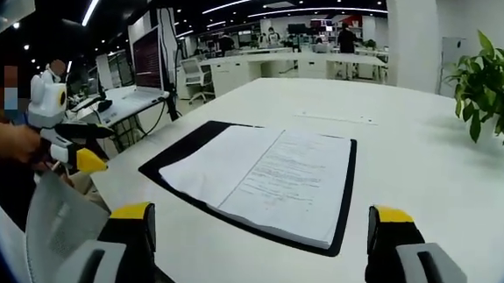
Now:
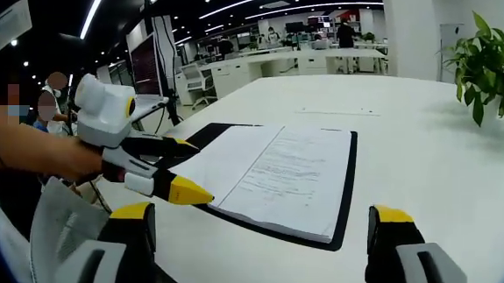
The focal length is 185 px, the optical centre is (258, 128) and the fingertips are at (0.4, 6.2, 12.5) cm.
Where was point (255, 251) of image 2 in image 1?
[255, 254]
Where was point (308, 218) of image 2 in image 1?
[308, 224]
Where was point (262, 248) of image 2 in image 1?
[262, 251]
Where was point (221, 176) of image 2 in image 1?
[221, 176]
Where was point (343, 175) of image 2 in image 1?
[342, 183]
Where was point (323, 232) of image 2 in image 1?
[323, 238]
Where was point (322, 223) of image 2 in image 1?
[321, 229]
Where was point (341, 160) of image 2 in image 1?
[341, 168]
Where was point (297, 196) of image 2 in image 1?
[298, 201]
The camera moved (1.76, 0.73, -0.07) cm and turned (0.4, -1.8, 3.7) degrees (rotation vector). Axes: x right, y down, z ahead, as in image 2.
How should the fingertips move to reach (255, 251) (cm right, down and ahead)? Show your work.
In image 1: (255, 254)
Lens distortion: too large to triangulate
Depth ≈ 20.8 cm
Right of the camera ≈ -0.4 cm
Down from the camera ≈ 16.5 cm
Offset = (right, down, depth) − fingertips = (-0.4, 16.5, 20.8) − (0.4, 6.2, 12.5) = (-0.8, 10.3, 8.3) cm
Between the fingers? no
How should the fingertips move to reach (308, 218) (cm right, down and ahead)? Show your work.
In image 1: (308, 224)
Lens distortion: too large to triangulate
Depth ≈ 22.9 cm
Right of the camera ≈ 6.9 cm
Down from the camera ≈ 12.5 cm
Offset = (right, down, depth) − fingertips = (6.9, 12.5, 22.9) − (0.4, 6.2, 12.5) = (6.5, 6.3, 10.4) cm
Between the fingers? no
